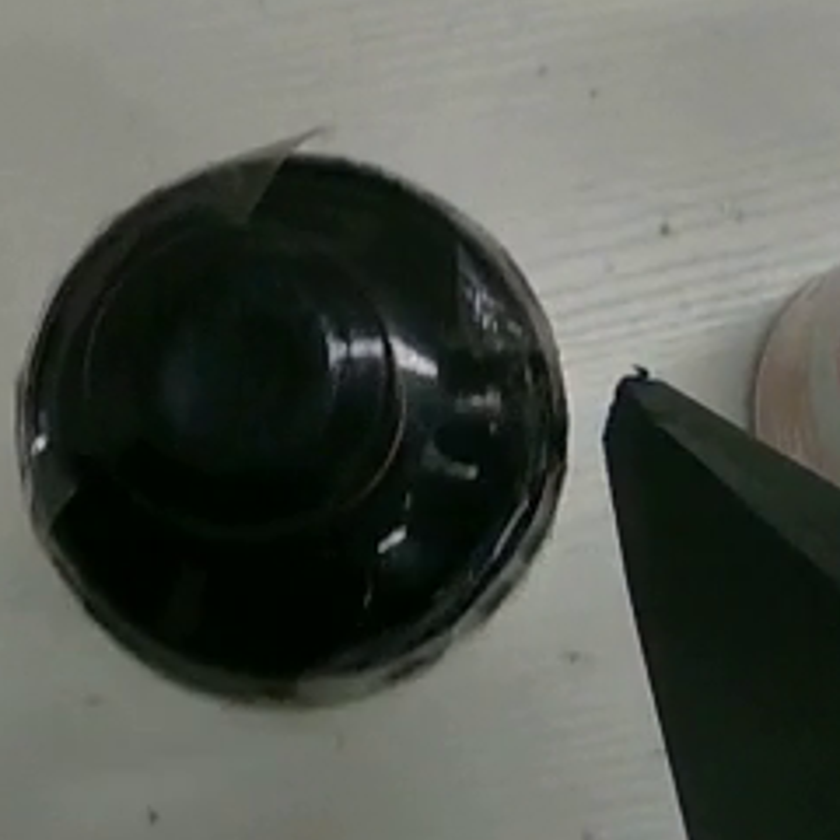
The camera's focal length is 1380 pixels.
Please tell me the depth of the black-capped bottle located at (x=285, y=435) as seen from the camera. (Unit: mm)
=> 128 millimetres
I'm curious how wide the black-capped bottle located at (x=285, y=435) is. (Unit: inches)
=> 2 inches
